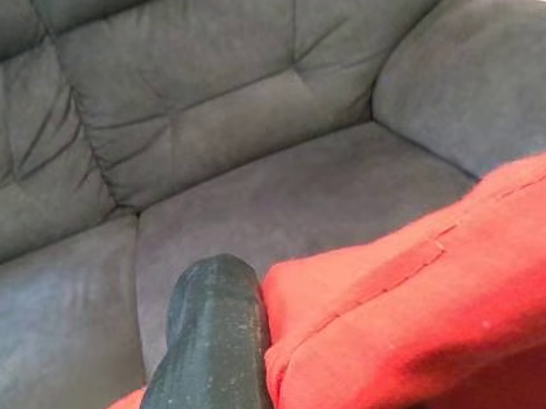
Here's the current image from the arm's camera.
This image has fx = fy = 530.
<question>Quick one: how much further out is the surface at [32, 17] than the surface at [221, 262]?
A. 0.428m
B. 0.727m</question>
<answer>B</answer>
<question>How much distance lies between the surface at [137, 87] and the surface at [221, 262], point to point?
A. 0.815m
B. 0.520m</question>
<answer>A</answer>
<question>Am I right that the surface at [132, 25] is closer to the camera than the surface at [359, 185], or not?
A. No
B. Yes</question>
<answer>A</answer>
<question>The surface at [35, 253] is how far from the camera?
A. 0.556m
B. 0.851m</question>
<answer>B</answer>
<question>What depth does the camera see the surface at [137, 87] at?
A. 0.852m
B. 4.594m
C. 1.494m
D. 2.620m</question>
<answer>A</answer>
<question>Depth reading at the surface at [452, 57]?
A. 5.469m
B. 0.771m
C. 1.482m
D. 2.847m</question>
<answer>B</answer>
